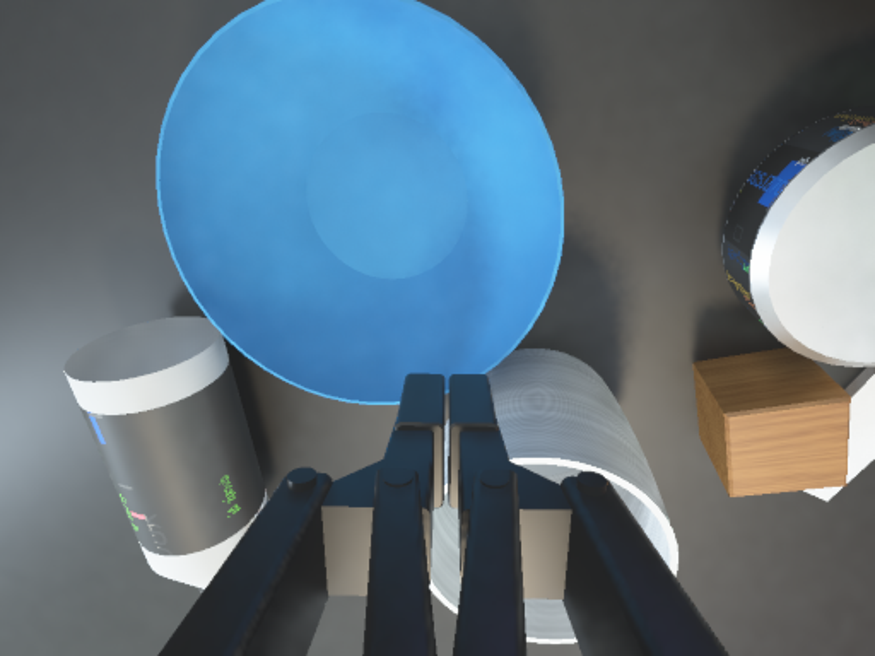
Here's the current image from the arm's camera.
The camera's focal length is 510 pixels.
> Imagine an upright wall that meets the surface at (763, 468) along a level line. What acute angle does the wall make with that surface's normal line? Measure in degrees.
0 degrees
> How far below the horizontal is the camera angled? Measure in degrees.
63 degrees
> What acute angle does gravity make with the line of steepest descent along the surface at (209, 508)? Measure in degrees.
44 degrees
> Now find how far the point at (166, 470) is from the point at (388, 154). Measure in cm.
16.0 centimetres
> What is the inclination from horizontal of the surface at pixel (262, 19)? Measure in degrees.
78 degrees
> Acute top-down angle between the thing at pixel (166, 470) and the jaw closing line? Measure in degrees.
86 degrees
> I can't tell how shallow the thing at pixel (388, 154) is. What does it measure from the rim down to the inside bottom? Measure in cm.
4.7 centimetres
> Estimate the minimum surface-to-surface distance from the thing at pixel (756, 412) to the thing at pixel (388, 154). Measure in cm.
8.1 centimetres
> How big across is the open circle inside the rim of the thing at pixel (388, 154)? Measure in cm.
13.3 centimetres
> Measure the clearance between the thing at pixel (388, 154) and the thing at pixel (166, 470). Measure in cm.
2.6 centimetres
